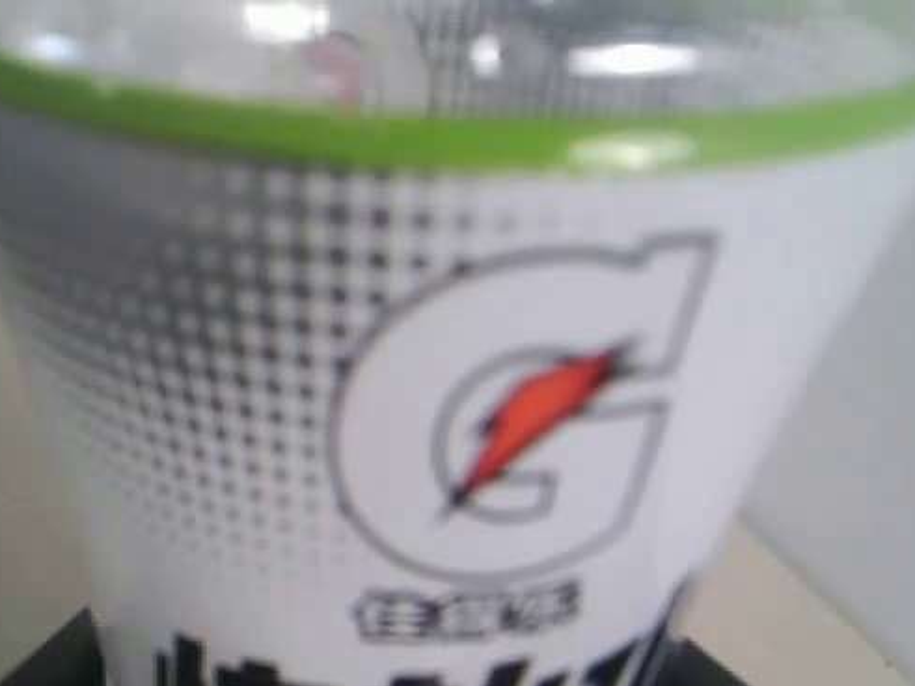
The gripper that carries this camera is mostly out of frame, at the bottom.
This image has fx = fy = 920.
How far am I from the bottle, measured at the fingertips, in cm? Digits only.
7.8

